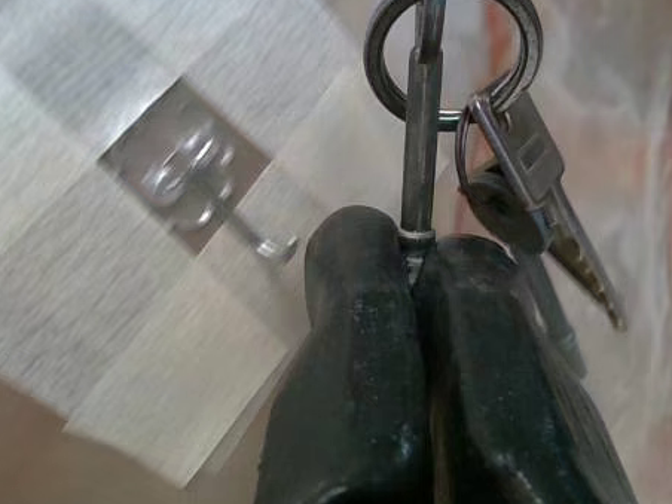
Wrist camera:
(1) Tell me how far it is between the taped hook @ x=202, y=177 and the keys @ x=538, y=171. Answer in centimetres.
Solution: approximately 6.1 cm
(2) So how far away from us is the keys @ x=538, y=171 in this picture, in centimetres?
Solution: approximately 10.5 cm
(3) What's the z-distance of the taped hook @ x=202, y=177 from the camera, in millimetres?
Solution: approximately 114 mm
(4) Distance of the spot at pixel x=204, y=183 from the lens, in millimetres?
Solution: approximately 115 mm
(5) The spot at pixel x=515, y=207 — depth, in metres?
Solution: approximately 0.107 m
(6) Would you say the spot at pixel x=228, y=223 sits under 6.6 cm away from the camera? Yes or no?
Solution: no
